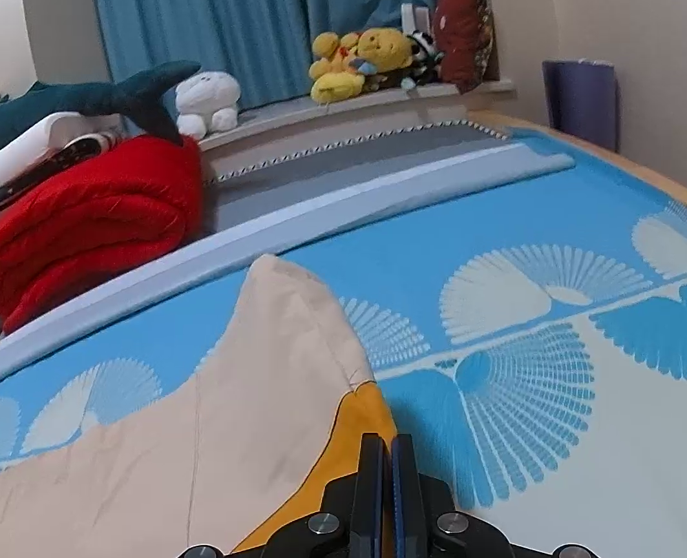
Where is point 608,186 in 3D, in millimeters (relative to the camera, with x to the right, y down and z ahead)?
(502, -201, 638)

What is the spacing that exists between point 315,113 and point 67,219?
0.75m

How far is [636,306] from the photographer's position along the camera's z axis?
0.38 m

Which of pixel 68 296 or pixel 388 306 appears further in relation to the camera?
pixel 68 296

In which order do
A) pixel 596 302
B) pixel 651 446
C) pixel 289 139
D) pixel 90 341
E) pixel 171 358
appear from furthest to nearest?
1. pixel 289 139
2. pixel 90 341
3. pixel 171 358
4. pixel 596 302
5. pixel 651 446

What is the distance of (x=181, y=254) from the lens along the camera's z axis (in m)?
0.71

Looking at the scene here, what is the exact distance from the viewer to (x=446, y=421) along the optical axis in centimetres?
31.7

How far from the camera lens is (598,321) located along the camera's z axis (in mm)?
371

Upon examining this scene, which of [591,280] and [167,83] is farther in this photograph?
[167,83]

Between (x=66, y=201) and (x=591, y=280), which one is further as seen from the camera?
(x=66, y=201)

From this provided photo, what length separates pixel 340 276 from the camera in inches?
21.61

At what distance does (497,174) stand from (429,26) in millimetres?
1005

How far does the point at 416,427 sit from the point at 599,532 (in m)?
0.18

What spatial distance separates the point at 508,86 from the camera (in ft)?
3.71

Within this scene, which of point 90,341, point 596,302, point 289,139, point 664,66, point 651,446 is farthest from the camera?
point 289,139

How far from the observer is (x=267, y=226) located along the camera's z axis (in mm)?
722

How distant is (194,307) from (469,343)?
0.40 metres

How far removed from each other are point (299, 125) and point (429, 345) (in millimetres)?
936

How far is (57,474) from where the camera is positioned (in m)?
0.33

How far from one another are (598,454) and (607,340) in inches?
5.60

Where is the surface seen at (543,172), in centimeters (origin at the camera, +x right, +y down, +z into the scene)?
(39.9, -23.2, 72.5)

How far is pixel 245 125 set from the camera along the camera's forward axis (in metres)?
1.12

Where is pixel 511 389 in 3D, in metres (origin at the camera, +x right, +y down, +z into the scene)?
(0.152, 0.098, 0.328)
